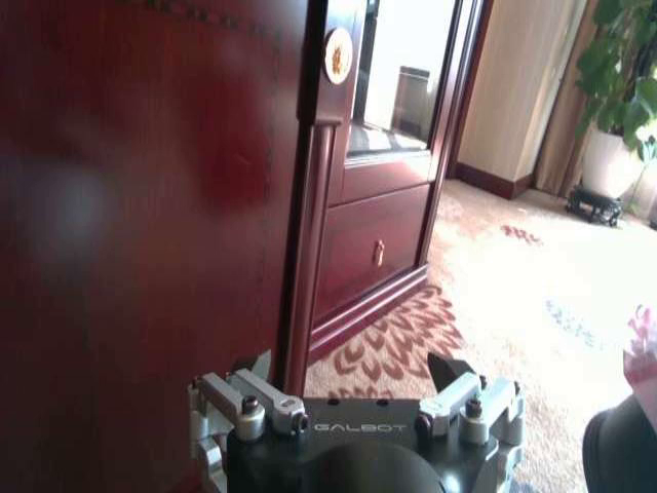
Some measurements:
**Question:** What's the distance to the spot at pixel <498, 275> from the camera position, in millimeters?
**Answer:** 1291 millimeters

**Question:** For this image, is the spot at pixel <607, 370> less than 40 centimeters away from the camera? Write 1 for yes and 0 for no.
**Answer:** 0

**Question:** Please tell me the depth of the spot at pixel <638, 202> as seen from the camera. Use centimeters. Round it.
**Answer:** 244 centimeters

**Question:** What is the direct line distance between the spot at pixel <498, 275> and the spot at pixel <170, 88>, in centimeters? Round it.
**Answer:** 129 centimeters

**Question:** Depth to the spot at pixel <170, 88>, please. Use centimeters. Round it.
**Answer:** 27 centimeters

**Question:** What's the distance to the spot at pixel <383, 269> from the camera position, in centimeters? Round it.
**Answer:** 93 centimeters

